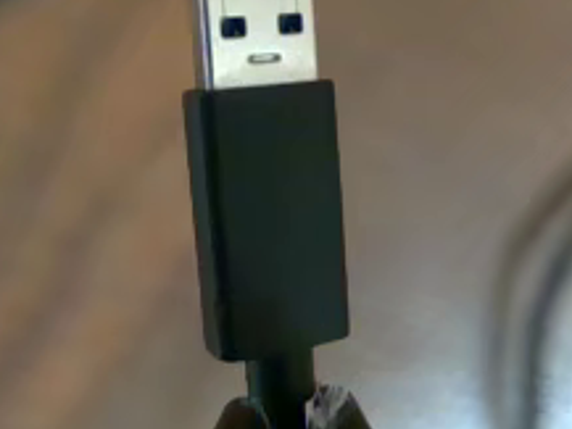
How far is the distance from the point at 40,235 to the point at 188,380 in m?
0.051

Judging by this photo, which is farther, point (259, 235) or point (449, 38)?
point (449, 38)

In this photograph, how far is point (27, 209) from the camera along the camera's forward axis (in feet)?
0.683

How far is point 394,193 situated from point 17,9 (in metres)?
0.098

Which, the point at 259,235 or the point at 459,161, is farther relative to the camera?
the point at 459,161

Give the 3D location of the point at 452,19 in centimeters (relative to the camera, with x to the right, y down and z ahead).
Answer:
(3.7, -4.4, 19.1)

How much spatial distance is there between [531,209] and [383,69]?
0.047 meters

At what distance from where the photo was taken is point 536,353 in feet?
0.679

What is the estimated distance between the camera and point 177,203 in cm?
20.5

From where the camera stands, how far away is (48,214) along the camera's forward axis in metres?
0.208

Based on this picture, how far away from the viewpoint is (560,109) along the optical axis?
19.4 centimetres

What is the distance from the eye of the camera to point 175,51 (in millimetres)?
197

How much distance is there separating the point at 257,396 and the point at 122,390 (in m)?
0.133

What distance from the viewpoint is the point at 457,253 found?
0.203 m

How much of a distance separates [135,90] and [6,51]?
3.2 cm

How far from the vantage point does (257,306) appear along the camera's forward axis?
0.092 meters

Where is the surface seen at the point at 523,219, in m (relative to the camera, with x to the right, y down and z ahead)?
(0.055, 0.001, 0.200)

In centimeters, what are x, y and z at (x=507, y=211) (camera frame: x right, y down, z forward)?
(5.1, -0.1, 20.0)

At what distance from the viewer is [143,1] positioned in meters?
0.195
